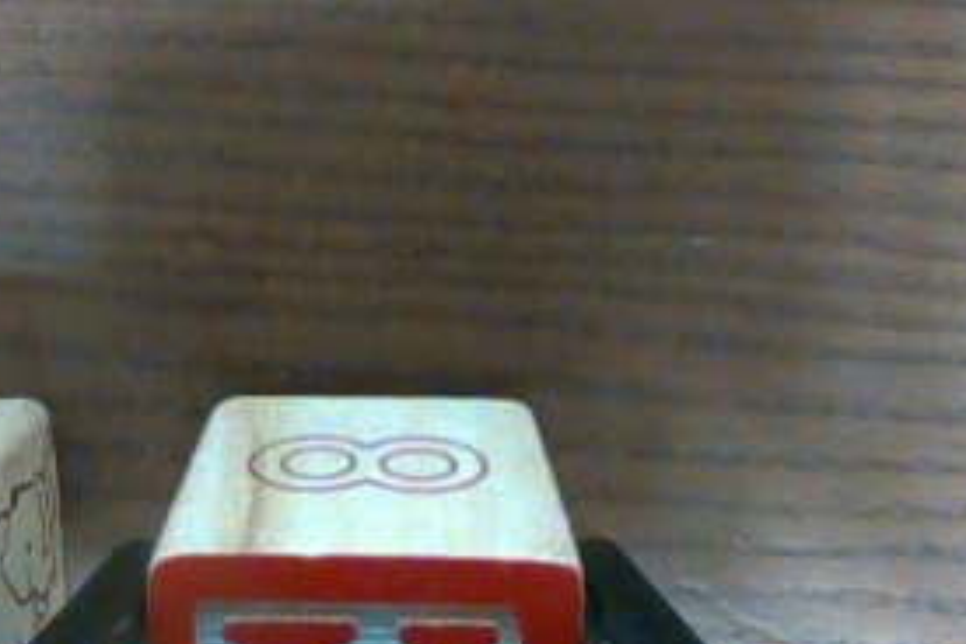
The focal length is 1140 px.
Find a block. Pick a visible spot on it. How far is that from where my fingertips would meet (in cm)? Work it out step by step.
Where the fingertips would meet: at (332, 609), depth ~ 9.5 cm
Block: at (362, 561), depth ~ 7.4 cm
Forward = object depth - fingertip depth = 7.4 - 9.5 = -2.1 cm
Right of the fingertips ~ 0.2 cm
Down from the fingertips ~ -1.1 cm
Total distance = sqrt(forward**2 + right**2 + down**2) = sqrt((-2.1)**2 + 0.2**2 + (-1.1)**2) = 2.4 cm
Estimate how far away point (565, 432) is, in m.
0.110
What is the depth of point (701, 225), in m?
0.108
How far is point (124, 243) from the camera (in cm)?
10.9
